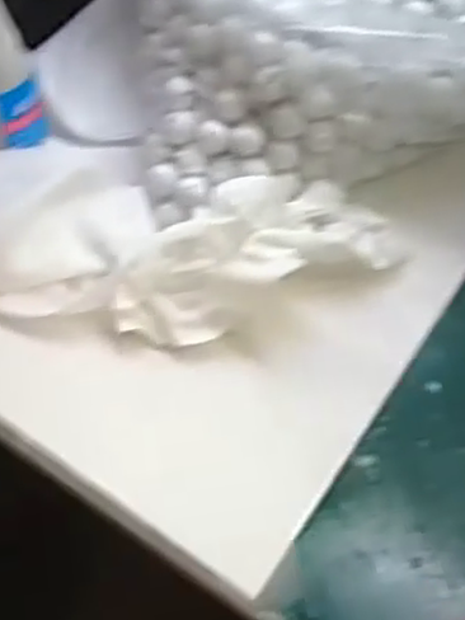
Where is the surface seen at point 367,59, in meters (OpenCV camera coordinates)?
(0.062, -0.115, 0.406)

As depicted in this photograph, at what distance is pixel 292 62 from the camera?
41.5 cm

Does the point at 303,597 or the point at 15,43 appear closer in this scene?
the point at 303,597

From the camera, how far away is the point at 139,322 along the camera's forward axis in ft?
1.328

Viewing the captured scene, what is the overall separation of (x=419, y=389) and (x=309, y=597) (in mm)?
102

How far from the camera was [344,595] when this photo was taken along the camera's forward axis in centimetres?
35.5

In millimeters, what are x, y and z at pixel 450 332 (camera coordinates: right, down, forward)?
(99, 9, 418)

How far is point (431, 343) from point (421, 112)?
0.353 ft

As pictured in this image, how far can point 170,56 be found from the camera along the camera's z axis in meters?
0.437

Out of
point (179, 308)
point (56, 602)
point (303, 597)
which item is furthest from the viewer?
point (56, 602)

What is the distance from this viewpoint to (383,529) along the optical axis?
369mm

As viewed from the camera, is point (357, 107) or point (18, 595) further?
point (18, 595)

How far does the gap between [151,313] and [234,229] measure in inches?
2.11

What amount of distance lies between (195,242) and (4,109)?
13.2 centimetres

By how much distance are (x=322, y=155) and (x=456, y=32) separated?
8.2 cm

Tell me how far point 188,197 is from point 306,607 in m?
0.192

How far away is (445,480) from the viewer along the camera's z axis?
0.379 meters

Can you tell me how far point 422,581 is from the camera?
357 millimetres

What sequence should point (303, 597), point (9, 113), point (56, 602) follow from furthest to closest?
point (56, 602) → point (9, 113) → point (303, 597)

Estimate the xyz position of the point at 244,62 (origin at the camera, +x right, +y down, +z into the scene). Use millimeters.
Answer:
(6, -118, 419)

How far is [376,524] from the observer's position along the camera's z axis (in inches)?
14.56

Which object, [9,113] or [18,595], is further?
[18,595]

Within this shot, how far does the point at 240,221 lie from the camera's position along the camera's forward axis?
1.327 feet
